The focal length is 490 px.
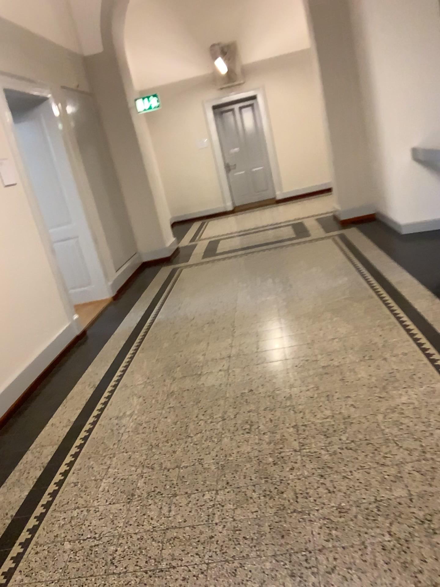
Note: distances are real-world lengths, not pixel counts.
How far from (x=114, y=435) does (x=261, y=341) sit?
1.33 metres

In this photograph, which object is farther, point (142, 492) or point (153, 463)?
point (153, 463)

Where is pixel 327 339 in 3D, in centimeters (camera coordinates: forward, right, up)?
(346, 75, -34)

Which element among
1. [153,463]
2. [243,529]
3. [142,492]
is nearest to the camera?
[243,529]

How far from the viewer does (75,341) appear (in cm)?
465

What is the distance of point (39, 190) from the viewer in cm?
483

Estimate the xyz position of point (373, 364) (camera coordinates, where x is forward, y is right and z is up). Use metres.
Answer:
(2.96, 0.92, -0.44)

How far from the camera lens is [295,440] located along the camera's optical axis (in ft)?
7.95

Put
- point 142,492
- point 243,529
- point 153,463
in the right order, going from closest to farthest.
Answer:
point 243,529, point 142,492, point 153,463

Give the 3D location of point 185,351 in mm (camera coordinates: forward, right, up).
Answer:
(3842, -276, -463)

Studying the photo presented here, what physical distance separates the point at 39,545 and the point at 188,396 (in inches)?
48.5

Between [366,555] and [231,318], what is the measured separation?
2717mm

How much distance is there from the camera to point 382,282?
4.35 meters

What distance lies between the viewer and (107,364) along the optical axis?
12.9 ft

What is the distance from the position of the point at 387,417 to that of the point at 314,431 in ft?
1.21

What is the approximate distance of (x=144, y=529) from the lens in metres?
2.07

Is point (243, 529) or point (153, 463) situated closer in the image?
point (243, 529)

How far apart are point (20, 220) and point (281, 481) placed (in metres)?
3.12

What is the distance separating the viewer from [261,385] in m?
3.05

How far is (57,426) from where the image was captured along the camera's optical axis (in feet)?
10.2

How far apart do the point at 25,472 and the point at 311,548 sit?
5.46ft

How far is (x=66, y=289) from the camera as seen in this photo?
494 cm
